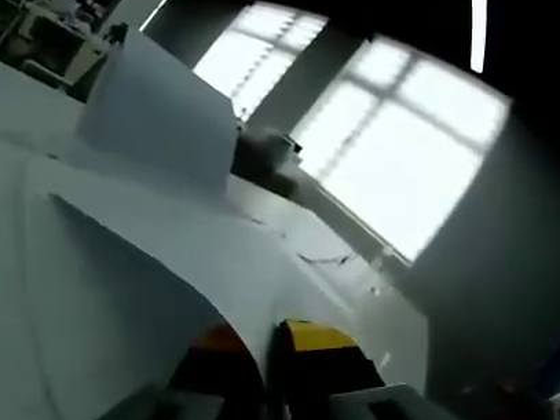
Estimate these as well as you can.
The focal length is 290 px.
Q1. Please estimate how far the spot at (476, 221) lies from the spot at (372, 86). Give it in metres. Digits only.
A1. 1.68

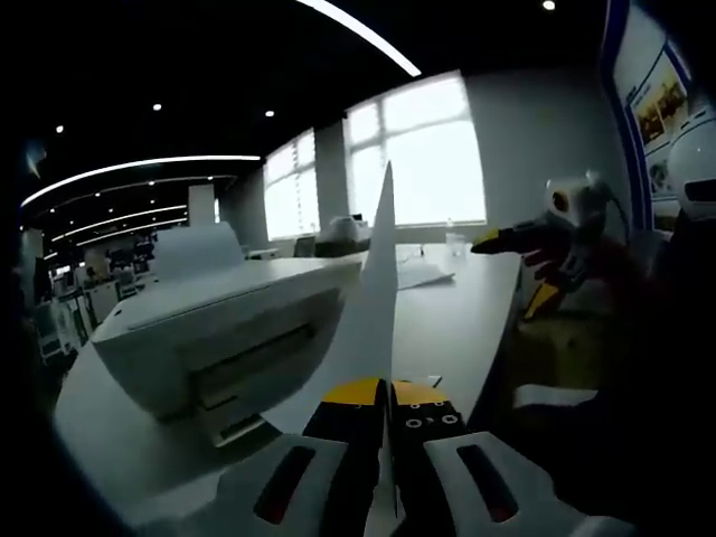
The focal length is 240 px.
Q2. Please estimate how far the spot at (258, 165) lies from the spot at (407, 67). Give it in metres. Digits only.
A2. 3.87

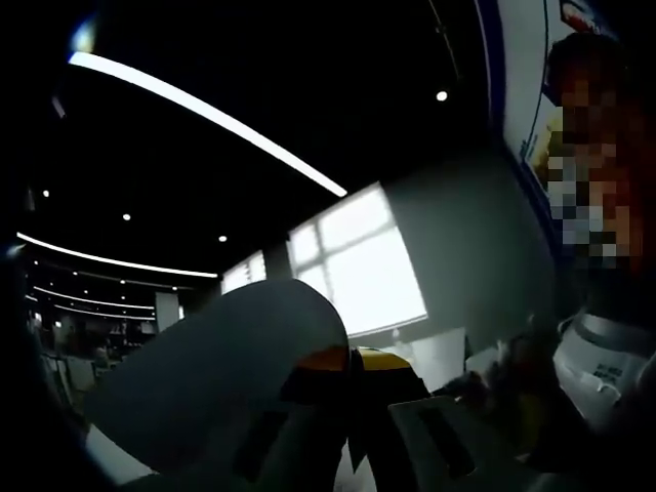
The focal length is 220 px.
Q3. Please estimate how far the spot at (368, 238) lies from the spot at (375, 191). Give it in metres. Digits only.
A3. 0.64

